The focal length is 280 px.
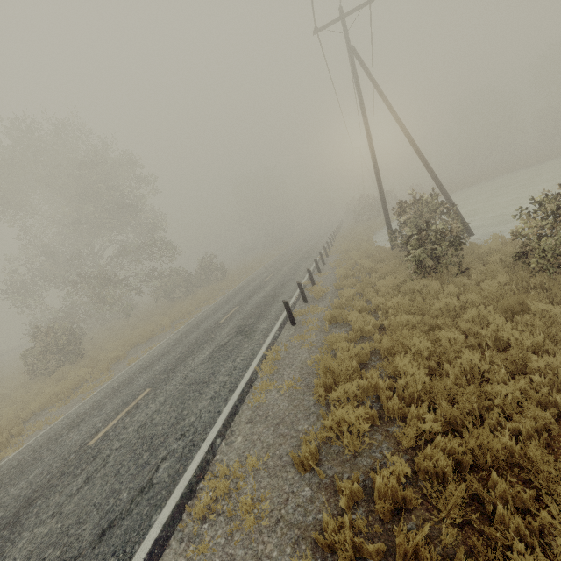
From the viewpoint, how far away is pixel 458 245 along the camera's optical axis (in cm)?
937

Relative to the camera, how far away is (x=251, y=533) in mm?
3781

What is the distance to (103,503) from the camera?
495cm

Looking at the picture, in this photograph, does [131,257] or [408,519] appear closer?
[408,519]

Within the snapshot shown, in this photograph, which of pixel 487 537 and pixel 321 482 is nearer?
pixel 487 537

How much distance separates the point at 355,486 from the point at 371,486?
0.36m

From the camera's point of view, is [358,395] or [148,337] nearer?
[358,395]

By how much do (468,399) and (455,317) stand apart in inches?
153

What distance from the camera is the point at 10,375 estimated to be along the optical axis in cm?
2086

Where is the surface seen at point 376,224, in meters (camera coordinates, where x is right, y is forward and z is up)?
(10.29, 30.08, 5.97)

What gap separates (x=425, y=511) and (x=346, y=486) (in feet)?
3.07

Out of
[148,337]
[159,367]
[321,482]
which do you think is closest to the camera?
[321,482]

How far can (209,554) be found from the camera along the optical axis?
3715mm

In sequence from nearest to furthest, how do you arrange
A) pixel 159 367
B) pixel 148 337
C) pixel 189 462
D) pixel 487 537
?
1. pixel 487 537
2. pixel 189 462
3. pixel 159 367
4. pixel 148 337

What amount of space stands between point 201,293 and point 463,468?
2465 cm

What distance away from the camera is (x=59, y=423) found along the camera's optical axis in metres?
9.23

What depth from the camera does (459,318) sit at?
23.1 ft

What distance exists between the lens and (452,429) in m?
4.41

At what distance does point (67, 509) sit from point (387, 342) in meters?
6.99

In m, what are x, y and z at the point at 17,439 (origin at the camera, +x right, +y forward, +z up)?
(-8.90, 9.48, -5.37)
